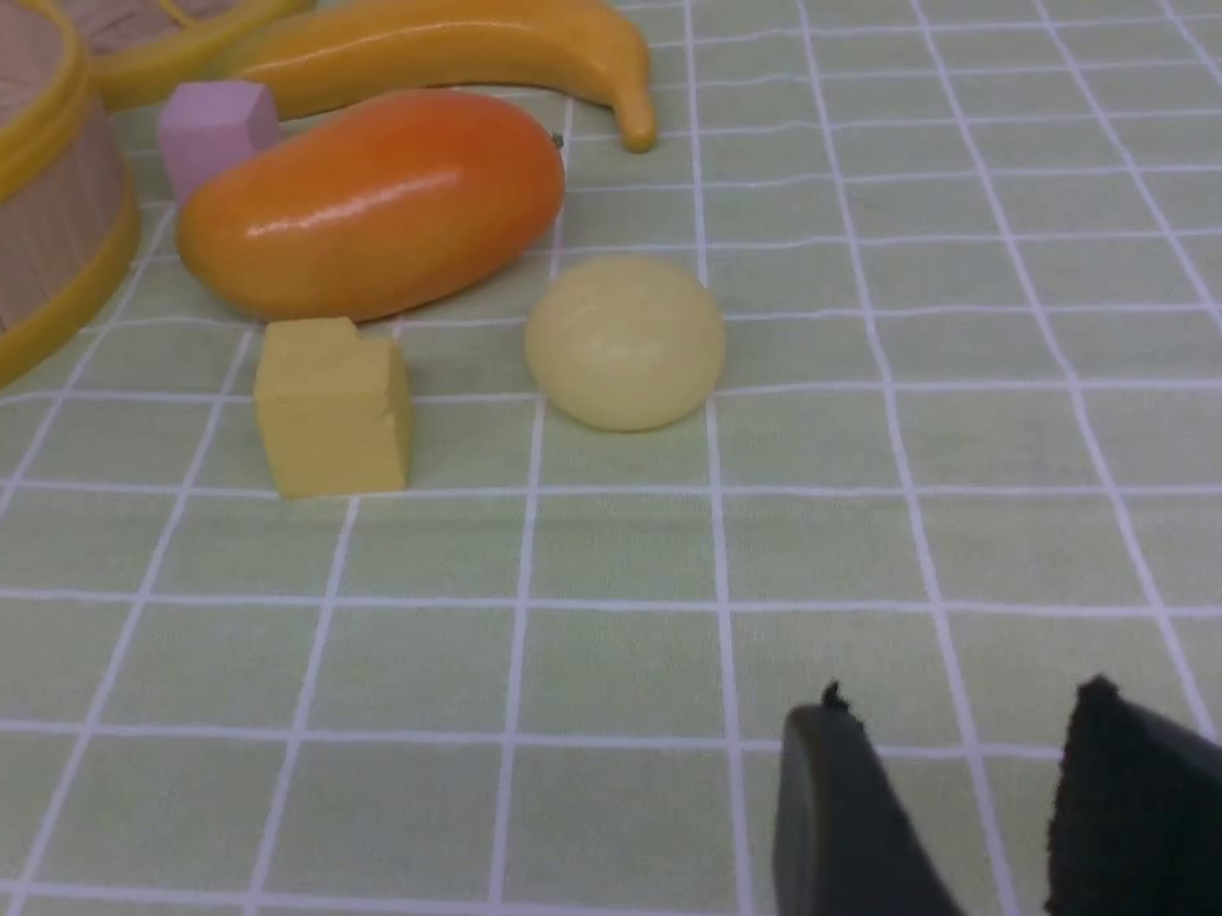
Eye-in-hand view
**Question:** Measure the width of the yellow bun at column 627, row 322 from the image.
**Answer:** 5.4 centimetres

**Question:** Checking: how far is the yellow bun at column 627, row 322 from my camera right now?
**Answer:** 32.2 centimetres

